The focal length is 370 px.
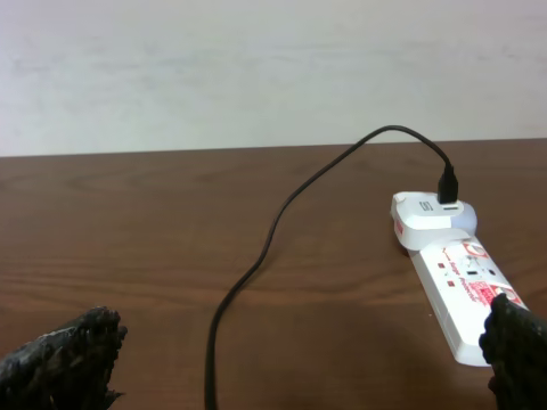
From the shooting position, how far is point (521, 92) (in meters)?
0.551

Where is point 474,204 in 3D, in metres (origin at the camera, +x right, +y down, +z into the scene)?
(0.242, -0.001, 0.431)

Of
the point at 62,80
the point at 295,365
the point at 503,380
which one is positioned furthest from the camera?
the point at 62,80

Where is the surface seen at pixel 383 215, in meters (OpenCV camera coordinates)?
(0.128, 0.013, 0.422)

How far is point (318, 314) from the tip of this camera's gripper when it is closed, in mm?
221

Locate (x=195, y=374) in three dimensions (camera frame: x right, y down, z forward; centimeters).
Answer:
(-5.6, 12.2, 26.9)

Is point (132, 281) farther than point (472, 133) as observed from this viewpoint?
No

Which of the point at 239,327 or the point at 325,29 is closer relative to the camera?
the point at 239,327

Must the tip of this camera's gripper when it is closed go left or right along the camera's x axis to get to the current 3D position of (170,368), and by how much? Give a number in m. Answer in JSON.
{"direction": "left", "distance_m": 0.080}

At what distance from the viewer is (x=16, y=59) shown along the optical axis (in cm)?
56.2

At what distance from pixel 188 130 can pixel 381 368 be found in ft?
1.554

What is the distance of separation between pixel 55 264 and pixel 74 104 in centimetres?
31.1

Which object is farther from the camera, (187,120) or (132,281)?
(187,120)

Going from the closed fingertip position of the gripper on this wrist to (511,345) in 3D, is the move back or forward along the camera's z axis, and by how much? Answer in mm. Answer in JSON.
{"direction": "back", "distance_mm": 17}

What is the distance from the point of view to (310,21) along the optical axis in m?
0.514

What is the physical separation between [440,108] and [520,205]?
216 millimetres

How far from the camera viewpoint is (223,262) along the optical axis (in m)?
0.374

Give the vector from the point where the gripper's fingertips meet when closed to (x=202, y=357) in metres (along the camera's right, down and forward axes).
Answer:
(-0.058, 0.080, 0.186)

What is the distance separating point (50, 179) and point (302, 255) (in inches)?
16.57

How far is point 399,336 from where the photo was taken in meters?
0.280

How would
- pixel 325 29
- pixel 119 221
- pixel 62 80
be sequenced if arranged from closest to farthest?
1. pixel 119 221
2. pixel 325 29
3. pixel 62 80

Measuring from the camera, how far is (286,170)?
538 millimetres

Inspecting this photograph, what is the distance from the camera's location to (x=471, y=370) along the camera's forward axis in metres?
0.251

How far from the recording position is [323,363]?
0.267m

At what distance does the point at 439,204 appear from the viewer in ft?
1.083

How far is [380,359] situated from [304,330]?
0.061m

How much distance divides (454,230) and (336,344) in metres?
0.145
